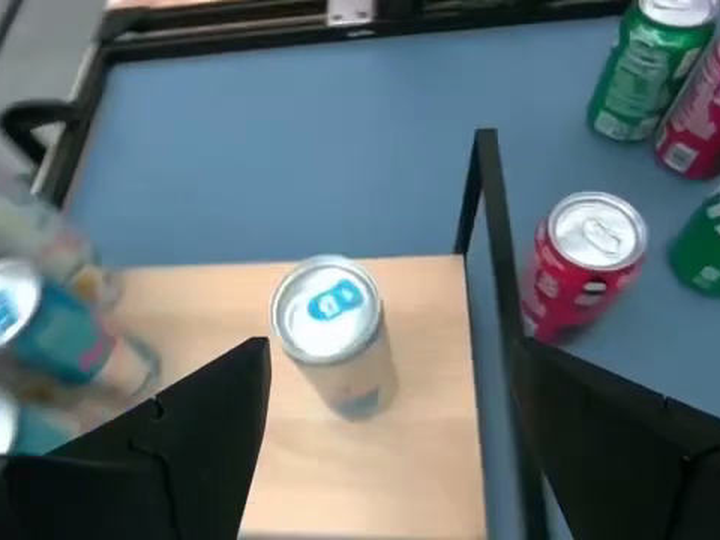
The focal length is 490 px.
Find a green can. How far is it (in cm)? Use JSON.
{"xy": [666, 29], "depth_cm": 35.4}
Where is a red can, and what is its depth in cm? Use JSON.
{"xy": [593, 233], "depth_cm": 28.1}
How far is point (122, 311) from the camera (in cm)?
38.1
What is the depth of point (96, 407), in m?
0.30
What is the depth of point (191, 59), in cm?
60.8
